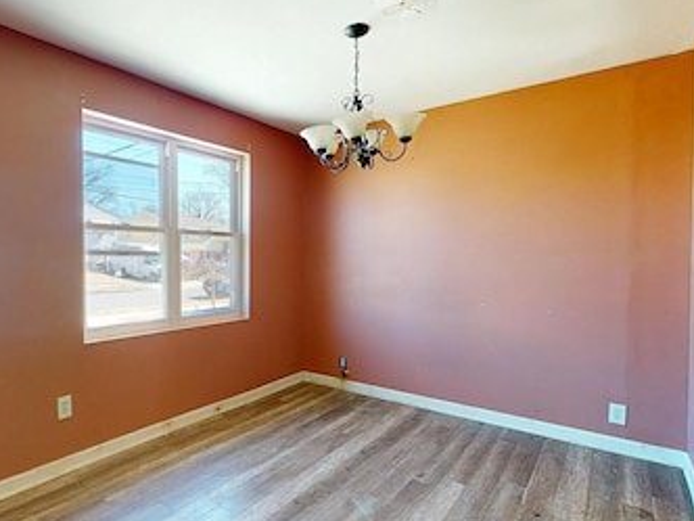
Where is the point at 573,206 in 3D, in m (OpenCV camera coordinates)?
(1.45, -0.37, 3.59)

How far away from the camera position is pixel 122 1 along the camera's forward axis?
6.59 feet

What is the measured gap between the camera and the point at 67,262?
95.9 inches

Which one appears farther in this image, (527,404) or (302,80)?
(527,404)

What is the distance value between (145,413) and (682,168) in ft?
12.1

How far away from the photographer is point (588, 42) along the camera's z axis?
3.02 metres

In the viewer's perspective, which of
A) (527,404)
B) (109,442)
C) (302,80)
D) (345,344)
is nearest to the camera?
(109,442)

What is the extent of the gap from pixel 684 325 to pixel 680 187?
0.83 m

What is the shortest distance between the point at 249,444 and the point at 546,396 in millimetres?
2131

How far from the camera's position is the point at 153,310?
314cm

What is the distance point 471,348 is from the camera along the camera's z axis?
12.9 ft

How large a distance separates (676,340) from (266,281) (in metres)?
2.82

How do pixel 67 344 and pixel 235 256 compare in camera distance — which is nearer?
pixel 67 344

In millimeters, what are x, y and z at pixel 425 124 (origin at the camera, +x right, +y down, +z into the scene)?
(554, -1105, 4024)

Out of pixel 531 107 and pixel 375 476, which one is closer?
pixel 375 476

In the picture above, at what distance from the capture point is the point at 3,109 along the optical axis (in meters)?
2.10

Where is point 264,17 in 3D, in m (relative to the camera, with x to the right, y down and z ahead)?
(-0.45, -1.23, 2.32)

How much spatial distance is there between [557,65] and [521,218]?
1.02 meters

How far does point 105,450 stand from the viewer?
2656 millimetres

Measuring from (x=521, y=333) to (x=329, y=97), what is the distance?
224 cm

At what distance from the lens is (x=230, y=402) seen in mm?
3695

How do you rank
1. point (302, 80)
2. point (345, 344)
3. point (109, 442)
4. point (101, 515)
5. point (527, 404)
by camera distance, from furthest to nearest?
point (345, 344), point (527, 404), point (302, 80), point (109, 442), point (101, 515)

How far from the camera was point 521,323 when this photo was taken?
3759 millimetres
